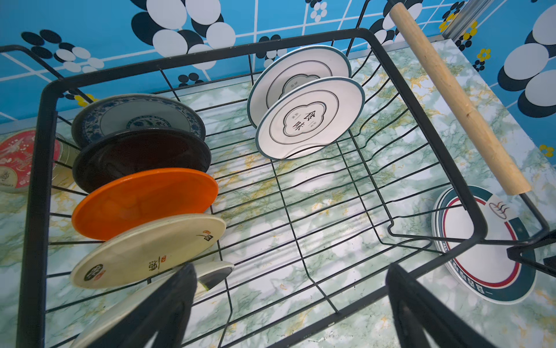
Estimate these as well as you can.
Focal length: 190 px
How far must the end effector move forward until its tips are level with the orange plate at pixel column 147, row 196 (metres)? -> 0.141 metres
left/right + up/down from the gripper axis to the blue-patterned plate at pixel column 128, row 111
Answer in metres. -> 0.206 metres left / 0.029 metres up
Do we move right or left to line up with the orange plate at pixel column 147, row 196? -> left
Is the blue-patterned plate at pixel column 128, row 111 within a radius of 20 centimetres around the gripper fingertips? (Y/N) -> N
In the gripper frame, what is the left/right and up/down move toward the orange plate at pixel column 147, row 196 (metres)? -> 0.178 metres left / 0.059 metres down
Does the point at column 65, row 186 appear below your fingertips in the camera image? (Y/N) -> N
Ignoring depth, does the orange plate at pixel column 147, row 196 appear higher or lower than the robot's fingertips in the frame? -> higher
